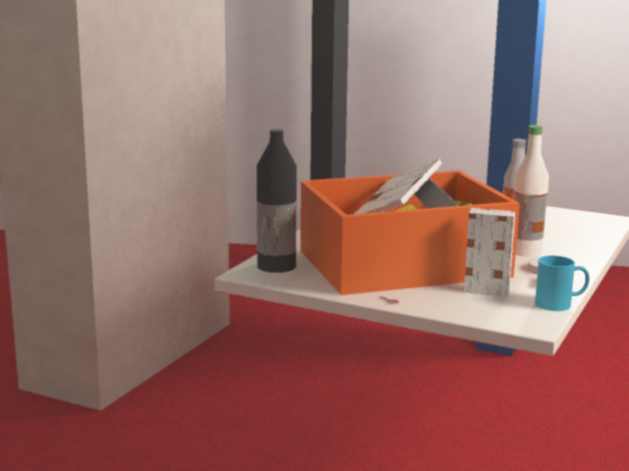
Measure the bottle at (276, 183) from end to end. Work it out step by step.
Physical span ≈ 31.6 cm
Edges: (276, 129), (276, 272)
Span in the image = 272 - 129 = 143 px
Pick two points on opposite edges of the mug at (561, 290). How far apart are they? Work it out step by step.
Physical span ≈ 11.4 cm
Edges: (560, 310), (565, 256)
Span in the image = √((565 - 560)² + (310 - 256)²) = 54 px
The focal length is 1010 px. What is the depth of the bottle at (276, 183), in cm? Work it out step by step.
Distance = focal length · physical span / span in the image = 1010 · 31.6 / 143 = 223.2 cm
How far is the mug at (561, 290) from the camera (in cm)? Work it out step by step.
Distance = focal length · physical span / span in the image = 1010 · 11.4 / 54 = 213.2 cm
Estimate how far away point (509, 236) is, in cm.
206.0
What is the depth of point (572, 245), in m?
2.43
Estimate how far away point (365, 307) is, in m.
2.04
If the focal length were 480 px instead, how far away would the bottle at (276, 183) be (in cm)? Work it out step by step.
Distance = focal length · physical span / span in the image = 480 · 31.6 / 143 = 106.1 cm
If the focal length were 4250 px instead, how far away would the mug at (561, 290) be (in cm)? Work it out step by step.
Distance = focal length · physical span / span in the image = 4250 · 11.4 / 54 = 897.2 cm
